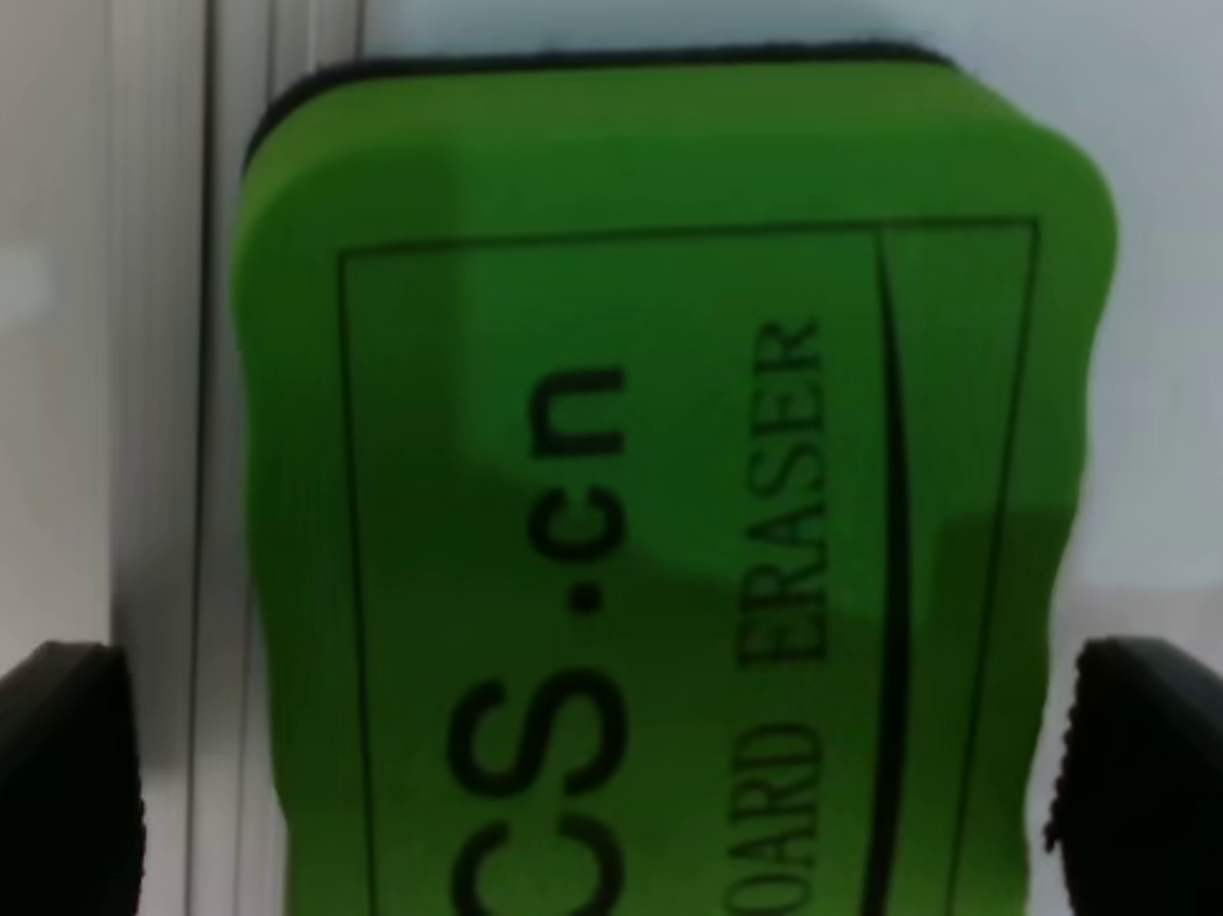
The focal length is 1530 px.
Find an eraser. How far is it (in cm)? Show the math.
Position in the image: (664, 513)
Edges: (245, 480), (1080, 480)
Apparent size = 1080 − 245 = 835 px
Physical size ≈ 5.7 cm
Depth = focal length × physical size ÷ apparent size = 1530 × 5.7 ÷ 835 = 10.4 cm
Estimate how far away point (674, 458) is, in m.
0.103
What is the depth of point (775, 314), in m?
0.099
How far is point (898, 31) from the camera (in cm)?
11.3
